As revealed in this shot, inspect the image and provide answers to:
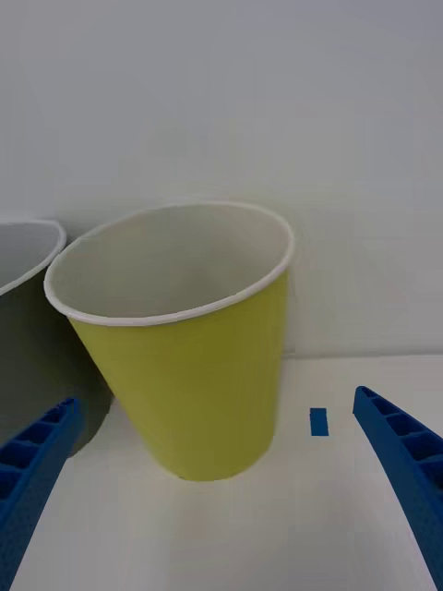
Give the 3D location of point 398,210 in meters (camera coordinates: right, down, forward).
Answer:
(0.187, -0.091, 0.374)

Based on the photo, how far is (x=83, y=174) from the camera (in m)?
0.38

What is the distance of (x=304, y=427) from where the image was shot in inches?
16.11

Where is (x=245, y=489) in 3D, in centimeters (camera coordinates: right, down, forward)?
(2.8, 19.0, 35.7)

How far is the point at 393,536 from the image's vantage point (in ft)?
1.01

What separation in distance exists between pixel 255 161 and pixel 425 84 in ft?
0.52

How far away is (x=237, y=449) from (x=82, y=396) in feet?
0.60

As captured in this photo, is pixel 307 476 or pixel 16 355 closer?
pixel 16 355

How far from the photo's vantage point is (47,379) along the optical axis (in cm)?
35.3

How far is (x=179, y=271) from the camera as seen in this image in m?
0.42

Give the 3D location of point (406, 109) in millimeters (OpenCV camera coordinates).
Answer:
(169, -169, 320)

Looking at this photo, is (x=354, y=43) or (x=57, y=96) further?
(x=57, y=96)

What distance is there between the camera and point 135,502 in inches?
14.20

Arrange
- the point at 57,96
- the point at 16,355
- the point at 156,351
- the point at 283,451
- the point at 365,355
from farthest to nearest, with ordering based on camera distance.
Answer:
the point at 365,355 > the point at 283,451 > the point at 57,96 > the point at 16,355 > the point at 156,351

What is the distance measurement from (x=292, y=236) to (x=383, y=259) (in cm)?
17.5

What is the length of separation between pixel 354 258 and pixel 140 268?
24.0cm

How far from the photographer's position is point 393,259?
407 millimetres

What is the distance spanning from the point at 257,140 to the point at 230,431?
0.27 meters

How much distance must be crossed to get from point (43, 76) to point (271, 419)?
0.40m

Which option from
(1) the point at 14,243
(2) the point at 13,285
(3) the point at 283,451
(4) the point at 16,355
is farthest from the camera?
(1) the point at 14,243

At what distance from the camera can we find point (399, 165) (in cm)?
34.8

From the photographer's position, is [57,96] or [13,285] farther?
[57,96]

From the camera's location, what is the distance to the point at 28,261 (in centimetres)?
43.3
